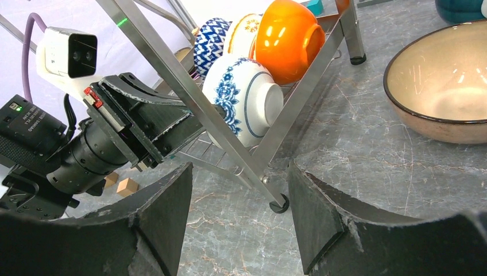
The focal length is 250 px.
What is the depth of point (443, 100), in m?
0.265
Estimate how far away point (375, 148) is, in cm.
28.3
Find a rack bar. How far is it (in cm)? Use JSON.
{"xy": [126, 14], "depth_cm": 15.1}
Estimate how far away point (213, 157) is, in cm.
41.6
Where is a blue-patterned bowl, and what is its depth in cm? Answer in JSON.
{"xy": [212, 34], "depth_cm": 38.9}
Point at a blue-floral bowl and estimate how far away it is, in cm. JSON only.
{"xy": [240, 88], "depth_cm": 25.3}
